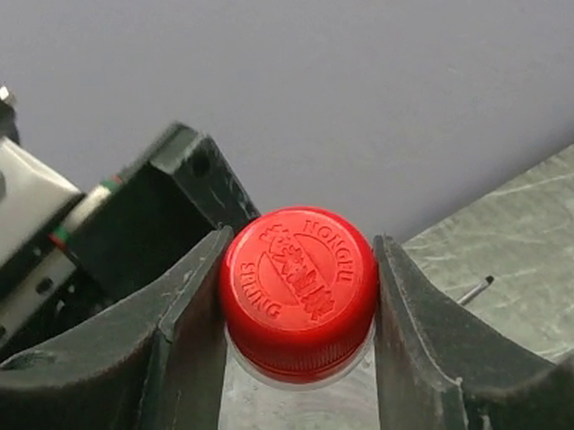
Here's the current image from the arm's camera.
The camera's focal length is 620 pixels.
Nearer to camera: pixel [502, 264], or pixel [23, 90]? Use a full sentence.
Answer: Of pixel [502, 264] and pixel [23, 90], the camera is closer to pixel [23, 90].
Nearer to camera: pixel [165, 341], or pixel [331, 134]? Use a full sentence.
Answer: Of pixel [165, 341] and pixel [331, 134], the camera is closer to pixel [165, 341].
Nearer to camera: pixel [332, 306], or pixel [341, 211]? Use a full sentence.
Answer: Of pixel [332, 306] and pixel [341, 211], the camera is closer to pixel [332, 306].
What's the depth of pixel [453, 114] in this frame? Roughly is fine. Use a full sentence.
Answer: From where the picture was taken, pixel [453, 114] is about 71 cm away.
